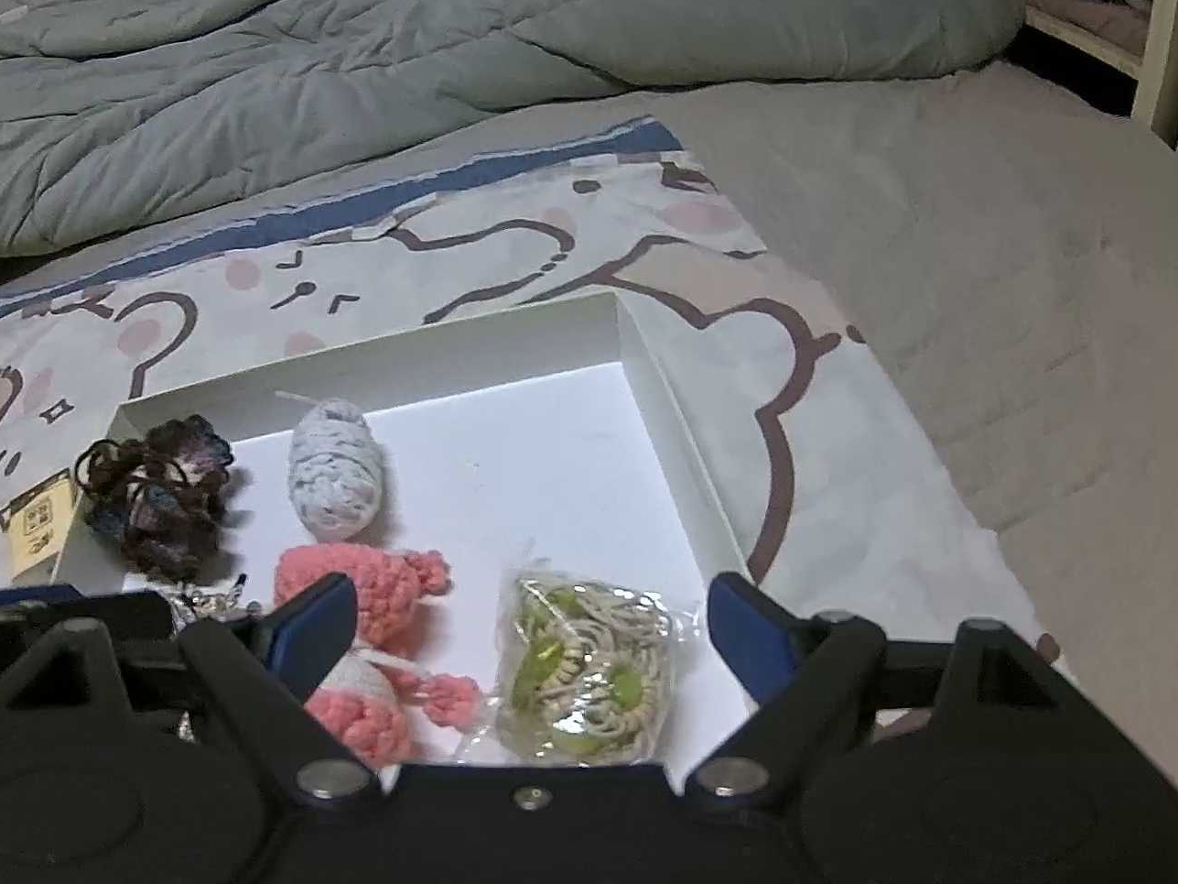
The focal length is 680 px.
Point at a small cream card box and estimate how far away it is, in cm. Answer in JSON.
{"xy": [39, 530], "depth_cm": 32.4}
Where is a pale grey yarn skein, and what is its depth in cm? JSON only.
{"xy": [337, 471], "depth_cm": 31.1}
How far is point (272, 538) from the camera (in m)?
0.335
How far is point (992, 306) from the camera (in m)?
0.415
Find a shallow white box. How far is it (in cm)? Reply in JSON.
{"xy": [662, 398], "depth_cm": 32.3}
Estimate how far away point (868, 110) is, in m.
0.662
